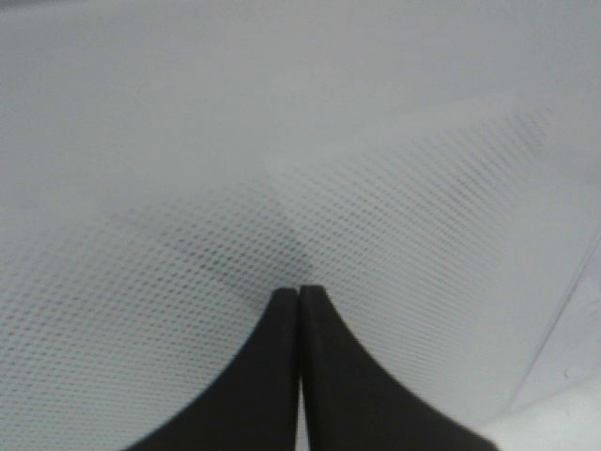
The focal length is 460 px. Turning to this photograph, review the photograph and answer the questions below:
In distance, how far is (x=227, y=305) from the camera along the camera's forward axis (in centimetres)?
13.6

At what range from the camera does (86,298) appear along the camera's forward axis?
0.382ft

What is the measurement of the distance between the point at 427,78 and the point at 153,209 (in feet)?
0.261

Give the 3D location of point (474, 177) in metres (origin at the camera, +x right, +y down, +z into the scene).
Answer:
(0.057, -0.009, 0.151)

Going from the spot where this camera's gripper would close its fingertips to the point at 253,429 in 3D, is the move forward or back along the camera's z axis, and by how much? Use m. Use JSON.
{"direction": "back", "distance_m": 0.058}

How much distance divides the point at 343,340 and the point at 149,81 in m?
0.067

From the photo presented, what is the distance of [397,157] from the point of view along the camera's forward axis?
0.135 meters

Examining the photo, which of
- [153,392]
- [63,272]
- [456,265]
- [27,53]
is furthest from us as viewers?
[456,265]

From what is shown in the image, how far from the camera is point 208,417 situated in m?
0.066

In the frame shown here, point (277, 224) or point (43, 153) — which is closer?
point (43, 153)

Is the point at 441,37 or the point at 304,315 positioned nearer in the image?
the point at 304,315

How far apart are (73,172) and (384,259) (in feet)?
0.316

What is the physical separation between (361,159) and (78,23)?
2.96 inches

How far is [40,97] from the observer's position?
9.4cm

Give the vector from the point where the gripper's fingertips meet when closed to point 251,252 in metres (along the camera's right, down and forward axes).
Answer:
(-0.013, -0.018, 0.009)

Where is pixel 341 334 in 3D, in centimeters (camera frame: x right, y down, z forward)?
(0.8, 2.5, 9.1)

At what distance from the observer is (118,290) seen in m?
0.119

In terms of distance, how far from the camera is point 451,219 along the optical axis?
157mm

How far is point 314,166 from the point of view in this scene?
12.5cm

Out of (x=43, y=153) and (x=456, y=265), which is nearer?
(x=43, y=153)

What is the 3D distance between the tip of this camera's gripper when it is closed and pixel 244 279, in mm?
22

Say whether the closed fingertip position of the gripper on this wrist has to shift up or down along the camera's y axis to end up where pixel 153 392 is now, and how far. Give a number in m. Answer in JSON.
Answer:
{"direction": "down", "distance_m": 0.024}

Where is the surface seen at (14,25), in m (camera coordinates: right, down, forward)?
(-0.053, -0.033, 0.087)

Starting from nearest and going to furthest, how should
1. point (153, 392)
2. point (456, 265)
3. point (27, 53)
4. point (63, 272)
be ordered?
1. point (27, 53)
2. point (63, 272)
3. point (153, 392)
4. point (456, 265)

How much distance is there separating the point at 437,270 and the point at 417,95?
0.069m

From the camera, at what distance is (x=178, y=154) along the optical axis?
4.29 inches
